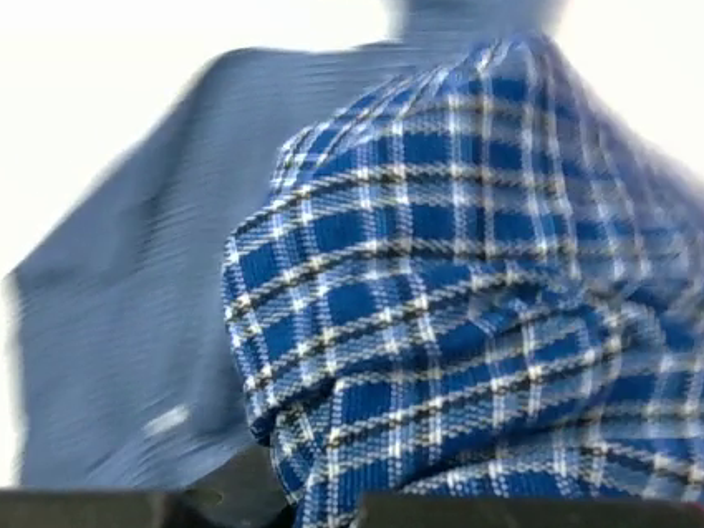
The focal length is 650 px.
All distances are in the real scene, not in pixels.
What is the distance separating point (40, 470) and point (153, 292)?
167mm

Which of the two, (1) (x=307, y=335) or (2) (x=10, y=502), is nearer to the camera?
(2) (x=10, y=502)

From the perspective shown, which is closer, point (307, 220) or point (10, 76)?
point (307, 220)

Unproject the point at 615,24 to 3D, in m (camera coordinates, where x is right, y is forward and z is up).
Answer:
(0.179, 0.439, 0.163)

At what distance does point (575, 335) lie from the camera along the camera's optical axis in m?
0.10

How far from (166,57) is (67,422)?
12.68 inches

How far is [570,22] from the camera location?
0.45 meters

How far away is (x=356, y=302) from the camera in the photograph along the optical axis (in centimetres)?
9.4

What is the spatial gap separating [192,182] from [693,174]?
0.36 m

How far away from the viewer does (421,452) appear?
8.6 cm

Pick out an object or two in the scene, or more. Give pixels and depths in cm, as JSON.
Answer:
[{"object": "checked cloth", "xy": [496, 318], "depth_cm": 9.7}]

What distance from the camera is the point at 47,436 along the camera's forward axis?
1.708 ft

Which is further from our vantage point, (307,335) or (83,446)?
(83,446)

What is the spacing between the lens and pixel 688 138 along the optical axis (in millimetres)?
400

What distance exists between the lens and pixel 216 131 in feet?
1.75

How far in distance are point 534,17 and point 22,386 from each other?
49.1 cm

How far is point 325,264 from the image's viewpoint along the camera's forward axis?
0.10 metres

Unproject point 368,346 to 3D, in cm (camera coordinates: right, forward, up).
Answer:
(0.2, 9.1, -1.2)
